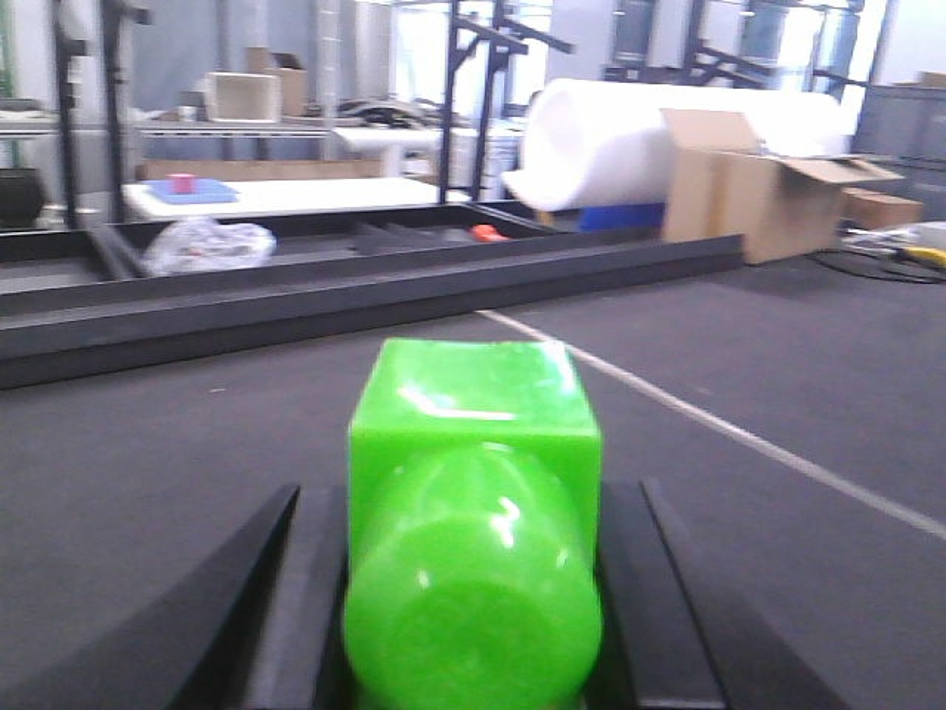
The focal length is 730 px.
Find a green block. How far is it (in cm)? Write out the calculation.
Position in the image: (473, 429)
Endpoints: (349, 524), (597, 524)
Size in the image = 597 − 349 = 248 px
Physical size ≈ 3.4 cm
Distance from the camera = focal length × physical size ÷ size in the image = 730 × 3.4 ÷ 248 = 10.0 cm
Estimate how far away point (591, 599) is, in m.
0.091
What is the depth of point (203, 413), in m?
0.852
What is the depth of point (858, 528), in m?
0.722
